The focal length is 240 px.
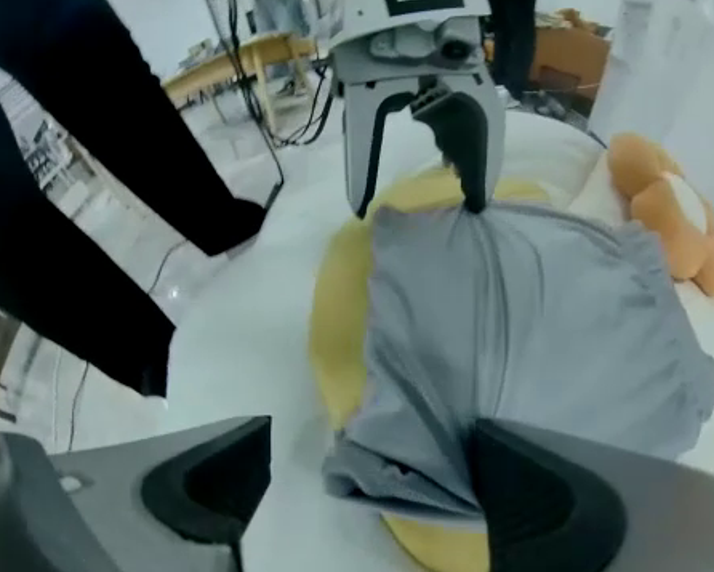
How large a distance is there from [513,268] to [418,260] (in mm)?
54

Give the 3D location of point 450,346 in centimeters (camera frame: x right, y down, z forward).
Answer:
(4.4, 2.8, 10.6)

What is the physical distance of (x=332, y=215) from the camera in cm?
28.3

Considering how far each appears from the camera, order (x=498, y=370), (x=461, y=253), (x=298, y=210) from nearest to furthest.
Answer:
(x=498, y=370), (x=461, y=253), (x=298, y=210)

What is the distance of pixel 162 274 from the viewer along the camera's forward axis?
621 mm

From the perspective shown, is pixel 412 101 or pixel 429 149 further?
pixel 429 149

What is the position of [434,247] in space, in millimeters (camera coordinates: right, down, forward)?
(46, -23, 140)

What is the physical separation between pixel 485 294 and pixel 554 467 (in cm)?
9.2

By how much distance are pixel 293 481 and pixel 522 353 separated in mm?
146

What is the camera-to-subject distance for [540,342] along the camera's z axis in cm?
10.7

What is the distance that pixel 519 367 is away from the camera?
106 mm

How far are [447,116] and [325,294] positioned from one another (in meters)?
0.188

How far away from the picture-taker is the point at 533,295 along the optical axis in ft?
0.362

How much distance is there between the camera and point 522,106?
1090 millimetres

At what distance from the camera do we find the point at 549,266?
117 millimetres

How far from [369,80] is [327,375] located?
0.651 ft

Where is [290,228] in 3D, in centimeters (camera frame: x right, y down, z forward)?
(-8.2, -7.1, 29.2)

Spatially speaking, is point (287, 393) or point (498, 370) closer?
point (498, 370)

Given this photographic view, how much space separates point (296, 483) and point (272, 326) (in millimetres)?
122

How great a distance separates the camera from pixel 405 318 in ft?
0.386

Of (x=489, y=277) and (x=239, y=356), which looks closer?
(x=489, y=277)

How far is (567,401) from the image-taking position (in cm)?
8.2

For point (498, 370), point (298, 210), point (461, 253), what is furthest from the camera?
point (298, 210)
